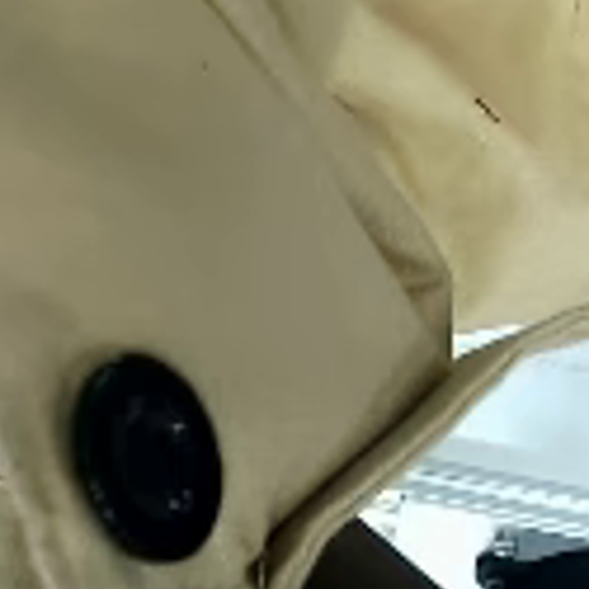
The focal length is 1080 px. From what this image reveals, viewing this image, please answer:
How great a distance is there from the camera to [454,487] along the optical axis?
413mm

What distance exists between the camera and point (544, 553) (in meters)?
0.414

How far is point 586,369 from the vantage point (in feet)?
1.243

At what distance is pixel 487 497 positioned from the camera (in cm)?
40.9

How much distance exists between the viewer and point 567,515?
406 millimetres

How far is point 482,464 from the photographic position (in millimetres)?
411

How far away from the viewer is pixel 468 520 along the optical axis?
1.376ft
